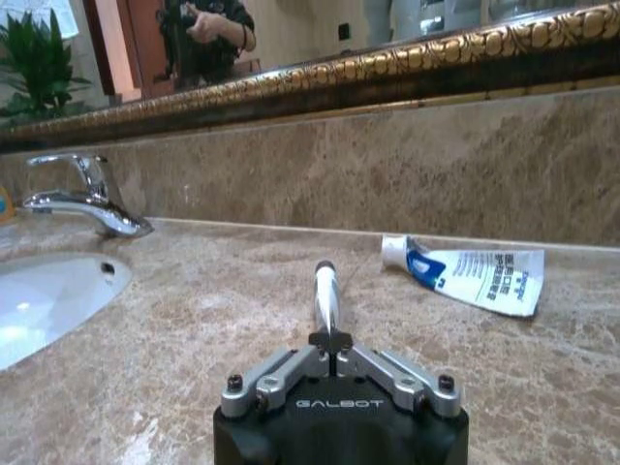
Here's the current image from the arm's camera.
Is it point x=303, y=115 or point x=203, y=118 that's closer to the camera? point x=303, y=115
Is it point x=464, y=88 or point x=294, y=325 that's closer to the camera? point x=294, y=325
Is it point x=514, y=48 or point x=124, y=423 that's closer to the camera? point x=124, y=423
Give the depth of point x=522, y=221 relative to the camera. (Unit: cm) 35.6
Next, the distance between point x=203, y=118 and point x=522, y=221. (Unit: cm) 47.9
